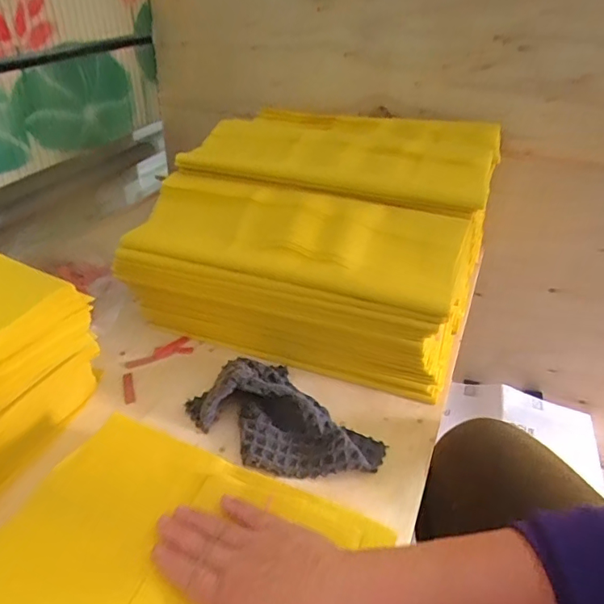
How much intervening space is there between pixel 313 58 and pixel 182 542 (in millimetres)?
791

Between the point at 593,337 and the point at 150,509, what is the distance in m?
0.785

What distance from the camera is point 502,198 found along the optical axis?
798 millimetres

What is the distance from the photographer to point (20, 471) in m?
0.454

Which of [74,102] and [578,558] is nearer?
[578,558]

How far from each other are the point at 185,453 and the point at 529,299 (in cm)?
67.2

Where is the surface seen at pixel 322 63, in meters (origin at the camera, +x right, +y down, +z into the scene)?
(0.036, -0.414, 0.864)

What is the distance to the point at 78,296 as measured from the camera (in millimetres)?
472

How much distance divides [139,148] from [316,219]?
24.99 inches

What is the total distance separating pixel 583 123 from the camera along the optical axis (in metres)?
0.734

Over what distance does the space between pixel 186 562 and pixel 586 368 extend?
0.806m

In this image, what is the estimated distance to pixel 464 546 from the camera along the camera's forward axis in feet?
1.022

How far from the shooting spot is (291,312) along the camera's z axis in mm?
510

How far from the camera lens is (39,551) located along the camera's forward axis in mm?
367

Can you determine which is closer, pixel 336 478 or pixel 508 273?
pixel 336 478

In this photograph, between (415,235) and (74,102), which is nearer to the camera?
(415,235)

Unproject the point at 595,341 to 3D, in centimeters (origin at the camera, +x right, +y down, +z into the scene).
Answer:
(50.8, 6.8, 86.3)

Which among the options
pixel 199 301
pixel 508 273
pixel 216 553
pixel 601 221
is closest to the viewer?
pixel 216 553

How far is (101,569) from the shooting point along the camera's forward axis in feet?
1.195

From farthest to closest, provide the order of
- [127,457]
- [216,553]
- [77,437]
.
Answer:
[77,437] → [127,457] → [216,553]

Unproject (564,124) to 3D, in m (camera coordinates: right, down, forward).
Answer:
(0.392, -0.264, 0.743)

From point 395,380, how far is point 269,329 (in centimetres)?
14.8

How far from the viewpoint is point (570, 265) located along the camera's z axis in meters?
0.810
